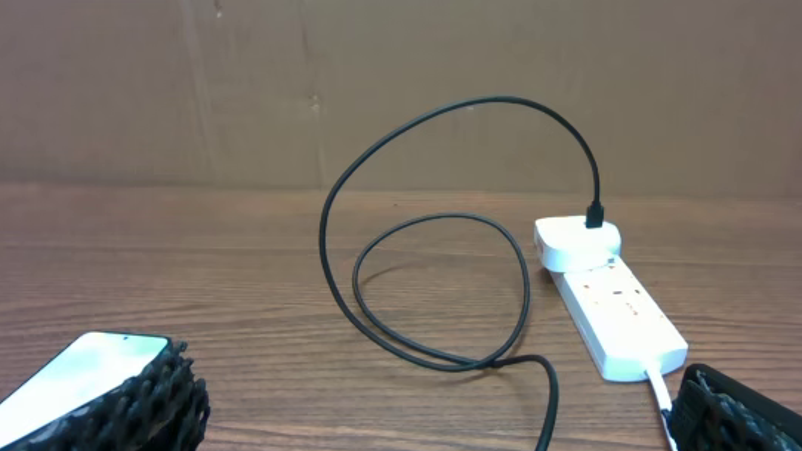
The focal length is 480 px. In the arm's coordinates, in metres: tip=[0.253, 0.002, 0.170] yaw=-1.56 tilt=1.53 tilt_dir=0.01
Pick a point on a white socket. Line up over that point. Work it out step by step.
White socket: at (613, 309)
Spot straight below the gripper: below the image
Error right in the image ≈ 0.128 m
Error up in the image ≈ 0.229 m
Image right, in the arm's axes = (cos(yaw), sin(yaw)) = (cos(-1.56), sin(-1.56)) = (0.011, -1.000)
Image up, in the arm's axes = (-sin(yaw), cos(yaw)) = (1.000, 0.011)
Move = error right × image right + error up × image up = 0.128 × (0.011, -1.000) + 0.229 × (1.000, 0.011) = (0.230, -0.125) m
New position = tip + move = (0.253, 0.002) + (0.230, -0.125) = (0.483, -0.123) m
Length of the move = √(0.230² + (-0.125)²) = 0.262 m
Lined up already (within 0.02 m)? 0.262 ≥ 0.02, so no
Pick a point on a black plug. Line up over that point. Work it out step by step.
Black plug: at (595, 219)
Spot straight below the gripper: below the image
Error right in the image ≈ 0.127 m
Error up in the image ≈ 0.299 m
Image right, in the arm's axes = (cos(yaw), sin(yaw)) = (cos(-1.56), sin(-1.56)) = (0.011, -1.000)
Image up, in the arm's axes = (-sin(yaw), cos(yaw)) = (1.000, 0.011)
Move = error right × image right + error up × image up = 0.127 × (0.011, -1.000) + 0.299 × (1.000, 0.011) = (0.300, -0.124) m
New position = tip + move = (0.253, 0.002) + (0.300, -0.124) = (0.553, -0.122) m
Length of the move = √(0.300² + (-0.124)²) = 0.325 m
Lined up already (within 0.02 m)? 0.325 ≥ 0.02, so no
